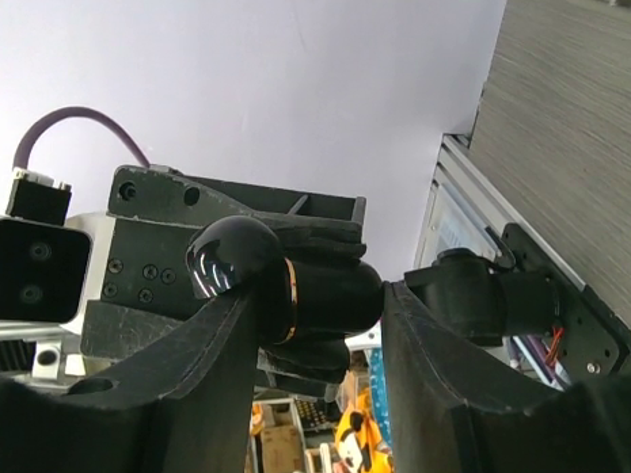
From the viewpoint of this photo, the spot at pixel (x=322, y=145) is 720 mm away.
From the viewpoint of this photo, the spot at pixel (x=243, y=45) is 626 mm away.
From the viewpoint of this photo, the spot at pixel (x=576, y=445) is 38 mm away.
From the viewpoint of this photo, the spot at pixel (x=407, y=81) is 687 mm away.
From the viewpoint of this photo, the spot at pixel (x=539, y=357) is 535 mm away.
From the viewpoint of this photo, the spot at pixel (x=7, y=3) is 558 mm away.
